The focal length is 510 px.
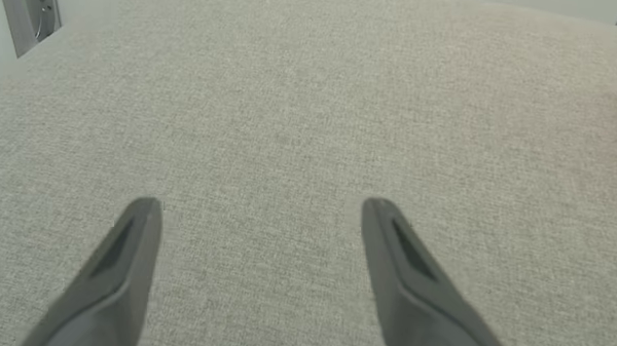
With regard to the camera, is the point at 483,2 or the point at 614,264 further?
the point at 483,2

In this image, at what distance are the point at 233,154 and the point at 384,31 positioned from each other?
19.4 cm

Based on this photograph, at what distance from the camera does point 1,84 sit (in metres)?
0.314

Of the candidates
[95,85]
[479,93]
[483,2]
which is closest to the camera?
[95,85]

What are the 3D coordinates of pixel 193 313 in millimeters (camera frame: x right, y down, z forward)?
(-48, 59, 204)

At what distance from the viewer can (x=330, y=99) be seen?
1.035 ft

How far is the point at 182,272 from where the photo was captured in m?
0.214

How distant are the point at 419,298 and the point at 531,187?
0.220 m

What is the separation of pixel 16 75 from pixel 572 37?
0.437m

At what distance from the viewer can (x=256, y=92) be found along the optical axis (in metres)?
0.313

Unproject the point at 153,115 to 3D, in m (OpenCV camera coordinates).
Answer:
(-0.090, -0.034, 0.284)

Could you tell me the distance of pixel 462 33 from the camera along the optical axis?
415 millimetres

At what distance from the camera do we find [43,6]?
2.810ft

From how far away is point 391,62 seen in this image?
0.362 m

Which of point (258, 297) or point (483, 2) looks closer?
point (258, 297)

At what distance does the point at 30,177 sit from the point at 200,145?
0.292 feet

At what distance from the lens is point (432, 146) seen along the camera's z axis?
0.291 m

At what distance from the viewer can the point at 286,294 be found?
21.5 centimetres

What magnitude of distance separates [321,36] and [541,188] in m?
0.191

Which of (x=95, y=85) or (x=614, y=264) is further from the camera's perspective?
(x=95, y=85)

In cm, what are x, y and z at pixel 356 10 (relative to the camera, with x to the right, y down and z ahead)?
(4.0, -13.7, 43.5)

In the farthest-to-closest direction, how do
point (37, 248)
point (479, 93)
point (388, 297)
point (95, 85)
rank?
point (479, 93)
point (95, 85)
point (37, 248)
point (388, 297)

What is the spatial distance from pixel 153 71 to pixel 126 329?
273mm
